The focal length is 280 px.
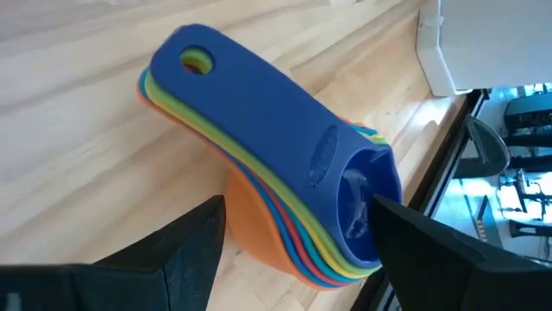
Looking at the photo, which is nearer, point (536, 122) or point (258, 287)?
point (258, 287)

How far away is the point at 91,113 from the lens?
12.2cm

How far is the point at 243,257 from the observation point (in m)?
0.164

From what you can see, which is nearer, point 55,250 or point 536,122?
point 55,250

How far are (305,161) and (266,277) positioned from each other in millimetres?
104

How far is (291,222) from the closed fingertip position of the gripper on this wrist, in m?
0.008

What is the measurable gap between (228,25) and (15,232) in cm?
14.5

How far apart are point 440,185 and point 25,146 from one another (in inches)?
13.65

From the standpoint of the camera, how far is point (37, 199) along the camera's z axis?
0.108m

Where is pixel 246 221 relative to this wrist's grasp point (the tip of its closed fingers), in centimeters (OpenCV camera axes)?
(-2.3, 1.3, 2.6)

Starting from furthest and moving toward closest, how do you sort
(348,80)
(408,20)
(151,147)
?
(408,20) → (348,80) → (151,147)

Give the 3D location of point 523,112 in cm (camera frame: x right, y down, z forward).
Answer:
(339.6, -58.5, 373.3)

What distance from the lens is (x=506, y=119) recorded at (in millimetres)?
3796

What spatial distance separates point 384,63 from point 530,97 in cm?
506.5

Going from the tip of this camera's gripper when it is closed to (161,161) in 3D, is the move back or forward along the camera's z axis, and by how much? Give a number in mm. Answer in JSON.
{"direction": "forward", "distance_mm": 30}

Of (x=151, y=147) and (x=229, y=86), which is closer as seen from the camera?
(x=229, y=86)

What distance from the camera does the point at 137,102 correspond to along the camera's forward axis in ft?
0.440

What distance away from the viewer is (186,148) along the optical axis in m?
0.148

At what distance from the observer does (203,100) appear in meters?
0.087

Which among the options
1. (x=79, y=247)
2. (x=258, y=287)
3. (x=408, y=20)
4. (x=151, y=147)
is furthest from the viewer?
(x=408, y=20)

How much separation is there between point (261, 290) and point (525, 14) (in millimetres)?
347

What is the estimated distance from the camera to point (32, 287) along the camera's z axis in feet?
0.113

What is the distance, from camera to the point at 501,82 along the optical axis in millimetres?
314

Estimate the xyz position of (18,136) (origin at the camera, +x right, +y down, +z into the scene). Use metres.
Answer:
(-0.097, -0.008, 0.106)

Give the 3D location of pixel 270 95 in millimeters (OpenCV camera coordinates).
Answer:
(-1, -21, 98)

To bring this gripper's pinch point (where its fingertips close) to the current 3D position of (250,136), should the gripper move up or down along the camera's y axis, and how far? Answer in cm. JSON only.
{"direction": "up", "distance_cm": 2.5}
